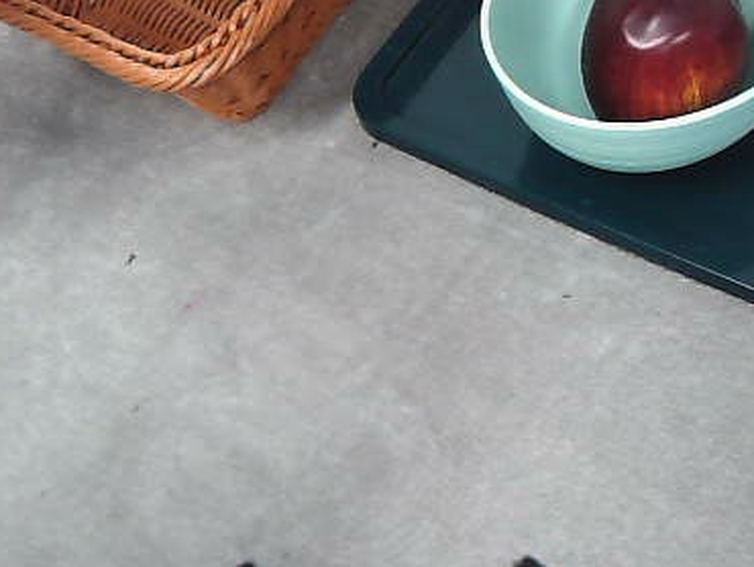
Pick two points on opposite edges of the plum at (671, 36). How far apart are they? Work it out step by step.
Actual size: about 5.5 cm
Edge pixels: (585, 36), (746, 36)
Size in pixels = 746 - 585 = 161 px
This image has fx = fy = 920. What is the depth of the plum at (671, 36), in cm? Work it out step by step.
Distance from the camera = focal length * actual size / size in pixels = 920 * 5.5 / 161 = 31.4 cm
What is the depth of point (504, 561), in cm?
31.4
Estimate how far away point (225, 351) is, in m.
0.382
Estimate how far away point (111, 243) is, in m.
0.427
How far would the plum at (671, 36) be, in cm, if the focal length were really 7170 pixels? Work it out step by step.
Distance from the camera = focal length * actual size / size in pixels = 7170 * 5.5 / 161 = 244.9 cm
